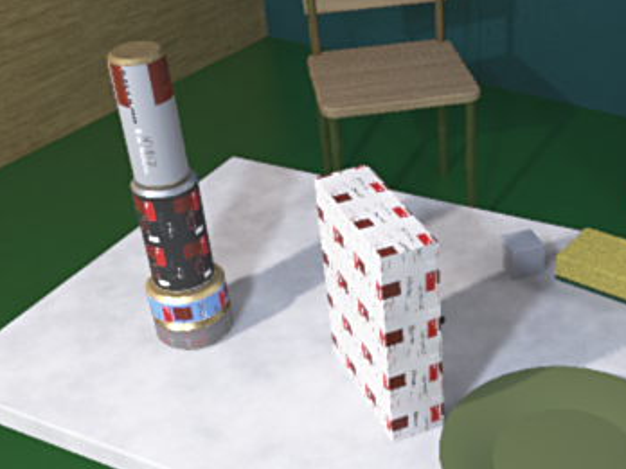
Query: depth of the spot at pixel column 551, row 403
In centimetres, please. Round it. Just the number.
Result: 93
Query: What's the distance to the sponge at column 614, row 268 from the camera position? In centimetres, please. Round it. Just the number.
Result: 106
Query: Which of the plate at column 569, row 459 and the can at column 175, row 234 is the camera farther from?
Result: can
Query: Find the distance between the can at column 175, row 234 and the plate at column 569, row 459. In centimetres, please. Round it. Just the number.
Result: 45
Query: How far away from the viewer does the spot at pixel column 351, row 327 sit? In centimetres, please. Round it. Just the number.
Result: 95
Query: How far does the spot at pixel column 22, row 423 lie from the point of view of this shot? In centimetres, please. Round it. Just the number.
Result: 102
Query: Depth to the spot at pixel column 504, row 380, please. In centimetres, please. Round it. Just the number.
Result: 95
